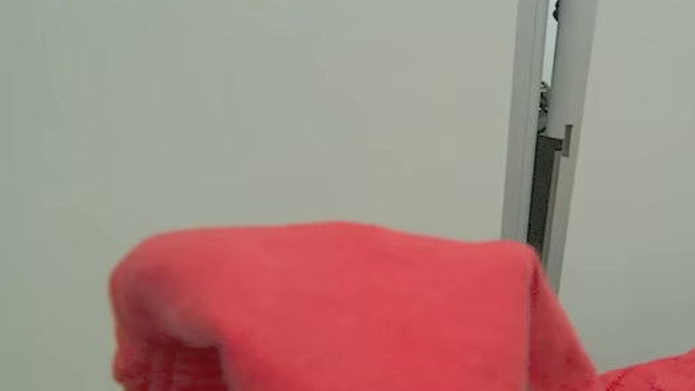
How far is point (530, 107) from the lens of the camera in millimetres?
676

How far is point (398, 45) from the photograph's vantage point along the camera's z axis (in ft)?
2.17

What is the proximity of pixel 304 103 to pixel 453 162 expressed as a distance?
16.1cm

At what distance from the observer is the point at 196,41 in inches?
26.15

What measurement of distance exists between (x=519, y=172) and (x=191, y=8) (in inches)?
13.98

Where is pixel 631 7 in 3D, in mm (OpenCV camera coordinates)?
(281, -188, 644)

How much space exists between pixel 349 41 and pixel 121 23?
20.7cm

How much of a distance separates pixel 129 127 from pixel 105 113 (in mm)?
24

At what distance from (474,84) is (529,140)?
0.273 ft

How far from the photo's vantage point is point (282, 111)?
679 mm

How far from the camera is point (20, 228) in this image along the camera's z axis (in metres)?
0.71

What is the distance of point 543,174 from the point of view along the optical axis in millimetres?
701

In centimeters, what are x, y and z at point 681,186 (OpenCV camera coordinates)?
(36.8, -1.3, 68.9)

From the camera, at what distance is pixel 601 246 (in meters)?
0.71

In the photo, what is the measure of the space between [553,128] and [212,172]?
1.159ft

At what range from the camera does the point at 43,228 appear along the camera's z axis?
28.06 inches

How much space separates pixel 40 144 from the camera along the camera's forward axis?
691 mm

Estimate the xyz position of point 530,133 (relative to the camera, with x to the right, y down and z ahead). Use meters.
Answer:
(0.191, -0.066, 0.682)
